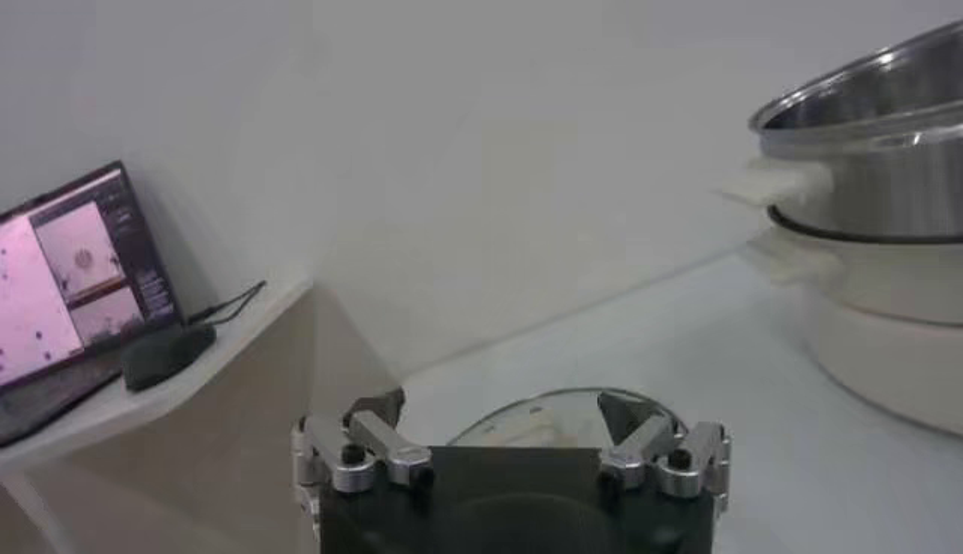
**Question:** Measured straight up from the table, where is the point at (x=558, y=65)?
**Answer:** About 32.0 centimetres.

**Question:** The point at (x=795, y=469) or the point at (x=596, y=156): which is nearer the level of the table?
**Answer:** The point at (x=795, y=469).

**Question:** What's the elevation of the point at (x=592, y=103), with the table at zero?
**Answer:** About 26.1 centimetres.

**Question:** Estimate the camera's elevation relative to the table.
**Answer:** About 31.0 centimetres.

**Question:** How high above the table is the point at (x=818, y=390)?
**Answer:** About 0.0 centimetres.

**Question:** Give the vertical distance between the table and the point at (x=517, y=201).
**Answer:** About 17.9 centimetres.

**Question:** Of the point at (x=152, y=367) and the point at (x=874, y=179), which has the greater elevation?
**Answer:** The point at (x=152, y=367).

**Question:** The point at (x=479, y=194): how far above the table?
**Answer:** About 20.9 centimetres.

